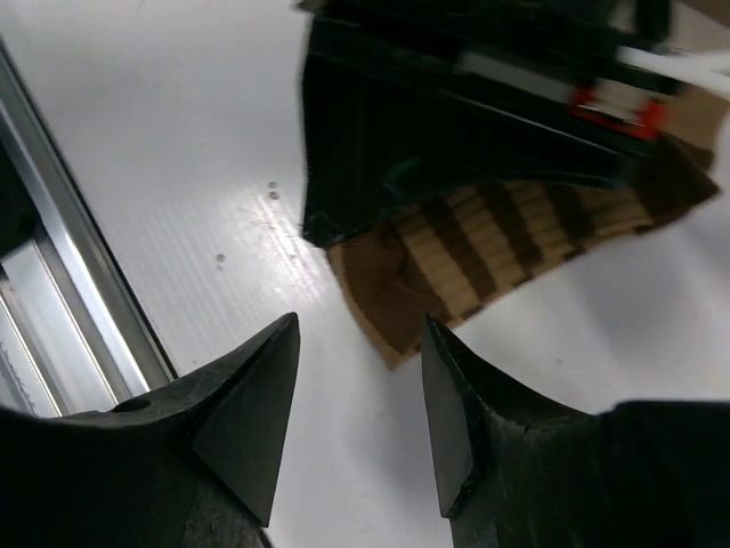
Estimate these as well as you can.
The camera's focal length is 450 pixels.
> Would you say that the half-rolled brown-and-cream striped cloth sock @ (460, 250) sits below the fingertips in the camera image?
no
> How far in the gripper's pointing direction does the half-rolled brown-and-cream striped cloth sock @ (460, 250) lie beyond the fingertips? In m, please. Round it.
0.05 m
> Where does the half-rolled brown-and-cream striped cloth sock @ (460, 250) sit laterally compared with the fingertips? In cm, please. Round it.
right 4 cm
